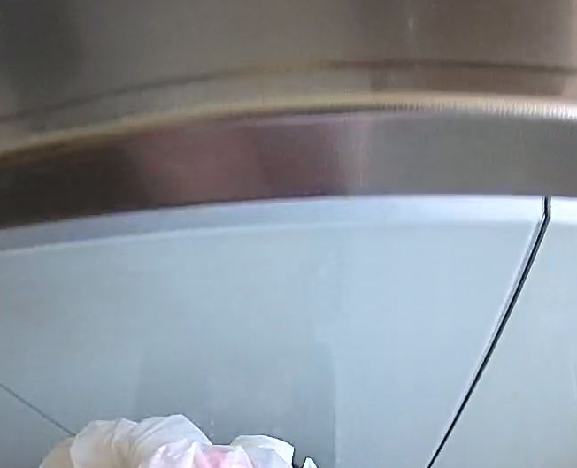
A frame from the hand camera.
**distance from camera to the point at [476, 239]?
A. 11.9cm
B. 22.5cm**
B. 22.5cm

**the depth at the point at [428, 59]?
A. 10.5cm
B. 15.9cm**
B. 15.9cm

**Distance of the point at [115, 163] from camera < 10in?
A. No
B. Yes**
B. Yes

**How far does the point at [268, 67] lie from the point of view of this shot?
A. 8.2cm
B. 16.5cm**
B. 16.5cm

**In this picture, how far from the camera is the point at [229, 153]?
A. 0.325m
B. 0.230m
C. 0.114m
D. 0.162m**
D. 0.162m

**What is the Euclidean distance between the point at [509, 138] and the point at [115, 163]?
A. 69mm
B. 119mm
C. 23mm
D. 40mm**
B. 119mm

